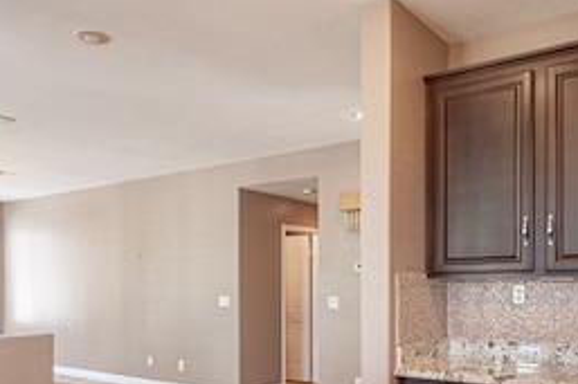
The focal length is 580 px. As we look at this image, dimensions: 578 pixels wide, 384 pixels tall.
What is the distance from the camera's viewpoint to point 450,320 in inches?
129

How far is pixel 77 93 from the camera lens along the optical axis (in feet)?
14.3

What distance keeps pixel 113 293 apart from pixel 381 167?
18.8ft

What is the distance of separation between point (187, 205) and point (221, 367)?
1960 millimetres

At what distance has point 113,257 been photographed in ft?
25.3

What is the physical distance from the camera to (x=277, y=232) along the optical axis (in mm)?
6923

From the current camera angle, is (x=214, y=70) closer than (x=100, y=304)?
Yes

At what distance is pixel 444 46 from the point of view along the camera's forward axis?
3.46 m

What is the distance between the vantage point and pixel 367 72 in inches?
119

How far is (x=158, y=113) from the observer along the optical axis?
4.81 meters

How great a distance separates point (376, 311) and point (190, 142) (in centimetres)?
342

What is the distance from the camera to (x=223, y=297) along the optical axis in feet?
21.0

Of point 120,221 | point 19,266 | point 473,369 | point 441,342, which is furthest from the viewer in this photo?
point 19,266

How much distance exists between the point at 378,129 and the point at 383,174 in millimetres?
230

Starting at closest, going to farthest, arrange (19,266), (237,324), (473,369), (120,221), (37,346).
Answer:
(473,369) < (37,346) < (237,324) < (120,221) < (19,266)

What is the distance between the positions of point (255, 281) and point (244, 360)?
0.90 meters

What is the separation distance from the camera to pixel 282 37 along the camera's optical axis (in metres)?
3.39

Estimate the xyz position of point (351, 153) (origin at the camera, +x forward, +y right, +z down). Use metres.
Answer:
(5.61, 0.61, -0.31)

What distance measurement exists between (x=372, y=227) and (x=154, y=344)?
16.5 feet

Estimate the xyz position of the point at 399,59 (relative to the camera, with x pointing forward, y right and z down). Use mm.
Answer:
(2991, 549, -620)

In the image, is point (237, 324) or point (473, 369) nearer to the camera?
point (473, 369)

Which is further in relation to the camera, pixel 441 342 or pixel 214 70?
pixel 214 70

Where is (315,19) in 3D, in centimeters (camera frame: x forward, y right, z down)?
(318, 15, -85)
